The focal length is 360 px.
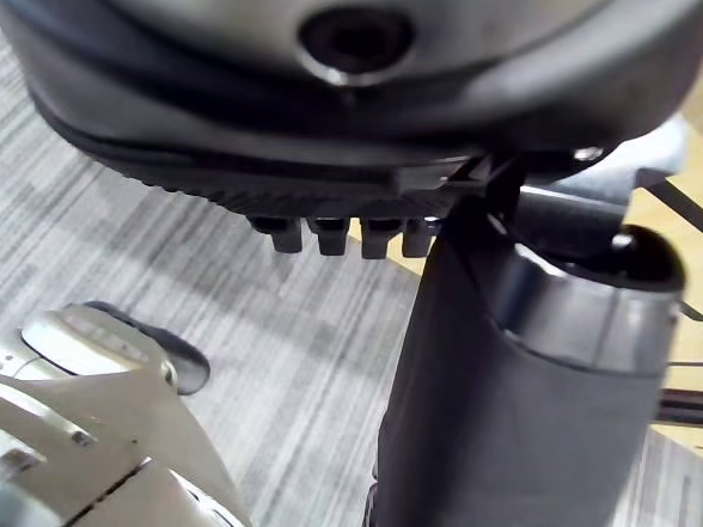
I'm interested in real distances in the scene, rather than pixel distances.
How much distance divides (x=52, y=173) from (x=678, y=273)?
0.671 metres

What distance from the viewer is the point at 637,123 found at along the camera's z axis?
0.154 ft

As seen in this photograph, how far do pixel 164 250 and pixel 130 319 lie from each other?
0.110m

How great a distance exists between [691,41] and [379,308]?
60.8 centimetres

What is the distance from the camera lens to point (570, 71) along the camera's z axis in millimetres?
42

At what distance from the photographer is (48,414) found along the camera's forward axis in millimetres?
145

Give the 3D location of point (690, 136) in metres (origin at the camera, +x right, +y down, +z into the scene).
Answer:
(0.209, -0.078, 0.220)

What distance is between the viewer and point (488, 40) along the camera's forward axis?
4.1 centimetres

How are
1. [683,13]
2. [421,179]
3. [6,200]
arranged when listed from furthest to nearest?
[6,200] → [421,179] → [683,13]

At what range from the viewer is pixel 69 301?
1.613ft

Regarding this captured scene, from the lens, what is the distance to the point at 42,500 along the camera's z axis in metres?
0.108

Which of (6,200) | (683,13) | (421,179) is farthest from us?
(6,200)

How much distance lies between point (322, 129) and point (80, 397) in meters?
0.197

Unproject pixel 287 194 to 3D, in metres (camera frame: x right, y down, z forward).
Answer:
(-0.013, -0.014, 0.072)

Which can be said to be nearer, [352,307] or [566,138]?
[566,138]

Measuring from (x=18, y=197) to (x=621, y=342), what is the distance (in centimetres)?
67.3

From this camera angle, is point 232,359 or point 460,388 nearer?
point 460,388

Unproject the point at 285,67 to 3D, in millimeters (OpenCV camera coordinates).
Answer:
(-8, -24, 45)

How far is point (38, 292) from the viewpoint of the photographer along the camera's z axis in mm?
482

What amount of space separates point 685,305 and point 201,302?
0.625m

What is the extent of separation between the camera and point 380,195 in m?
0.067

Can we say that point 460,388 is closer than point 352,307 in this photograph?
Yes

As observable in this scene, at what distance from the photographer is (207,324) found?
54.2 centimetres
